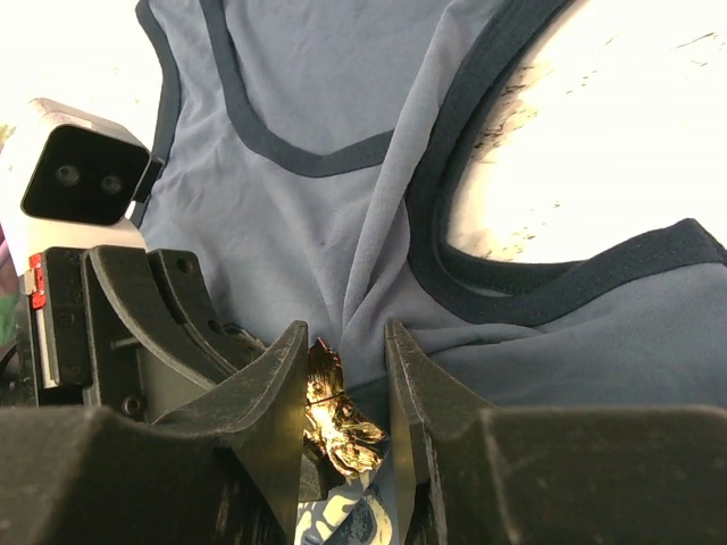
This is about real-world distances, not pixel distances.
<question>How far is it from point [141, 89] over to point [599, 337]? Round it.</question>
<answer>15 inches</answer>
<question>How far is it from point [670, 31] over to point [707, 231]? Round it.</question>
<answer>3 inches</answer>
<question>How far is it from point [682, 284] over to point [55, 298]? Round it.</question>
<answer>8 inches</answer>
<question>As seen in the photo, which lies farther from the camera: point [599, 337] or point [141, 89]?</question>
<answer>Point [141, 89]</answer>
